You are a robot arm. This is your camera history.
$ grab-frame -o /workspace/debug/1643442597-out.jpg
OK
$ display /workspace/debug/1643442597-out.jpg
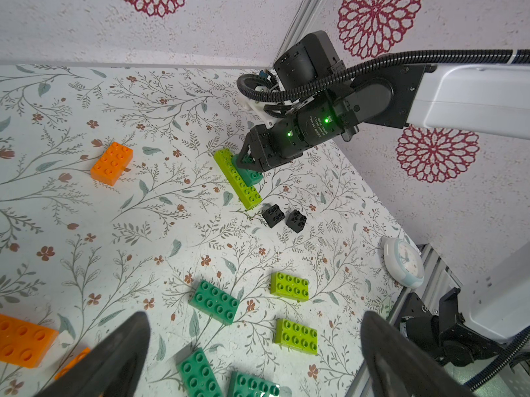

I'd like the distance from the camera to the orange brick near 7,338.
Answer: 8.4 inches.
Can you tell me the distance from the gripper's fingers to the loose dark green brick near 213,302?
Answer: 9.3 inches.
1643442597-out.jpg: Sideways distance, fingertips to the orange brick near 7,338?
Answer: 9.6 inches to the left.
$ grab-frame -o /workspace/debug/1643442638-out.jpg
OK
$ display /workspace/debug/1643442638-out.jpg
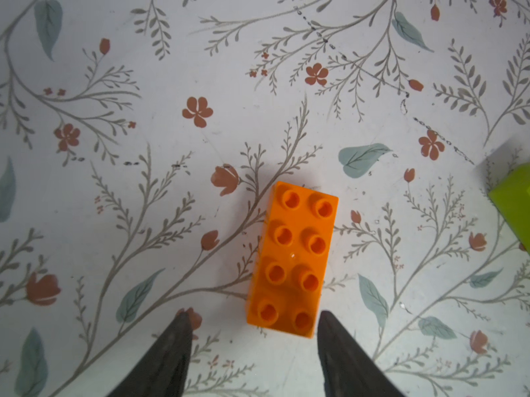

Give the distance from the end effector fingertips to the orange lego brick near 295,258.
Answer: 1.2 inches.
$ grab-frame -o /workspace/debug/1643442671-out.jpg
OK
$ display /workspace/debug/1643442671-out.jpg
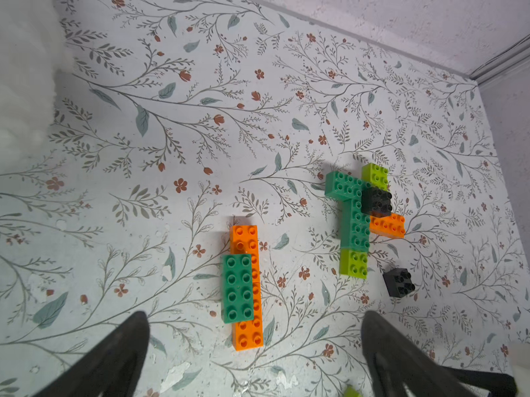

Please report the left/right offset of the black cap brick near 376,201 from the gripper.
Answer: 6.4 inches to the right.
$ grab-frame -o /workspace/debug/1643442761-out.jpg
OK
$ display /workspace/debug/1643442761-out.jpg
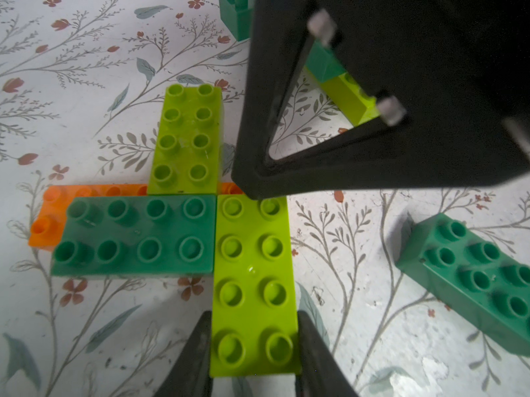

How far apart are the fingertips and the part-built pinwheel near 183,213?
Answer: 2.1 inches.
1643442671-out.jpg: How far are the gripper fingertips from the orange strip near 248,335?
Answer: 7.0 inches.
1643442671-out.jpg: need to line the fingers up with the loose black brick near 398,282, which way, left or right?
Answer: Right.
